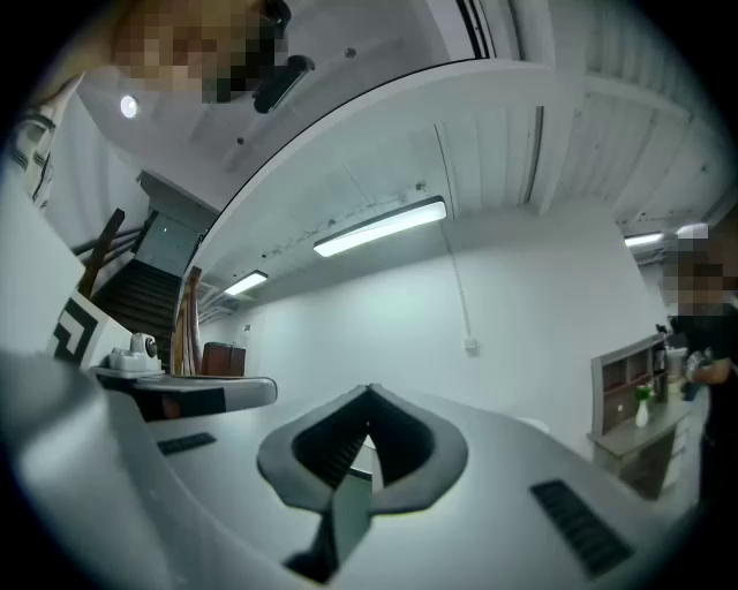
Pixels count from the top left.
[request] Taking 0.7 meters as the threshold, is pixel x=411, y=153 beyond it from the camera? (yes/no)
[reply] Yes
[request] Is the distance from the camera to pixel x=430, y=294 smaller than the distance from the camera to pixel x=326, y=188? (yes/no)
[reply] No
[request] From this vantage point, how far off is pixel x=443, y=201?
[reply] 1.08 meters
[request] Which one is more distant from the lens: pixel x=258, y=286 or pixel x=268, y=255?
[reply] Pixel x=258, y=286
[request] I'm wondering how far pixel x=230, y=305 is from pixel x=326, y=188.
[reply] 3.64 meters
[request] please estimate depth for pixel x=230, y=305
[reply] 3.35 meters
